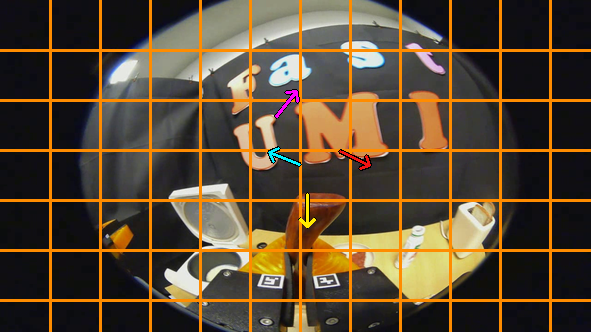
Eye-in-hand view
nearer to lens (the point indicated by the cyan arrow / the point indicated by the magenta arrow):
point indicated by the magenta arrow
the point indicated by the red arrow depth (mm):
565
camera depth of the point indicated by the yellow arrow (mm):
83
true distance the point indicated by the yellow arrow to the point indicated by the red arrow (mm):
571
